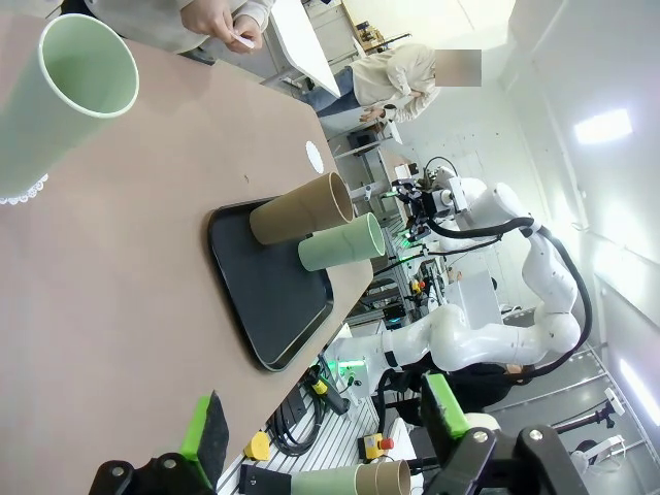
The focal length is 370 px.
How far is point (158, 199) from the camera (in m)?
0.43
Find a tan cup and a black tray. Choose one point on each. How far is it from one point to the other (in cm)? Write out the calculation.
Tan cup: at (317, 206), depth ≈ 55.2 cm
Black tray: at (283, 301), depth ≈ 64.3 cm
Gap across the image ≈ 16.5 cm
Depth gap = 64.3 - 55.2 = 9.1 cm
Total distance = √(gap across the image² + depth gap²) = √(16.5² + 9.1²) = 18.8 cm
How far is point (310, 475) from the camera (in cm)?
70.8
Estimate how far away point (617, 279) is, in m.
2.91
